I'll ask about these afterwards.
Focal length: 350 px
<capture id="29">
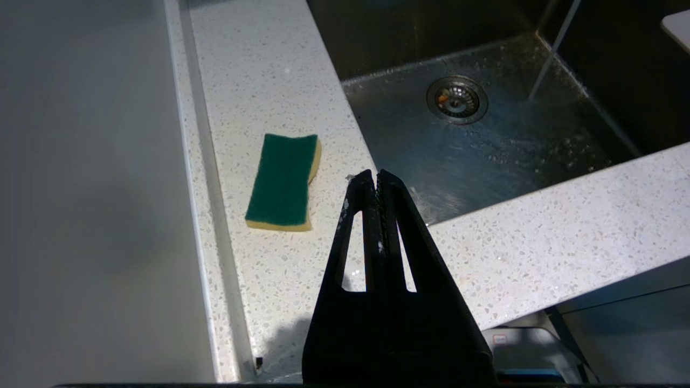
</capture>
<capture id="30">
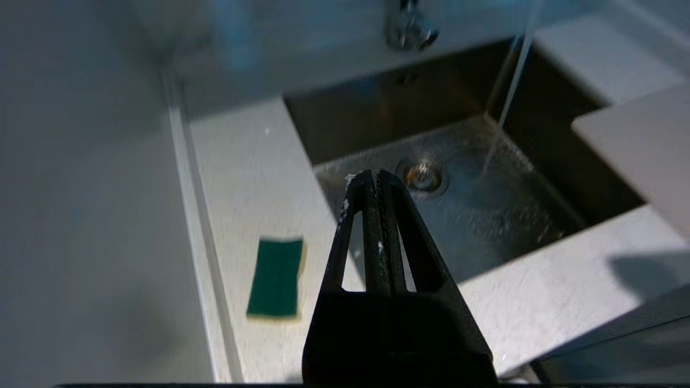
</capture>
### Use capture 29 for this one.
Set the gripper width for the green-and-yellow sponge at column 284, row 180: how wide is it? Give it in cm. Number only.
6

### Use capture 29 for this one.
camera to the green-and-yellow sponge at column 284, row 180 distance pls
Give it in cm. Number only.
37

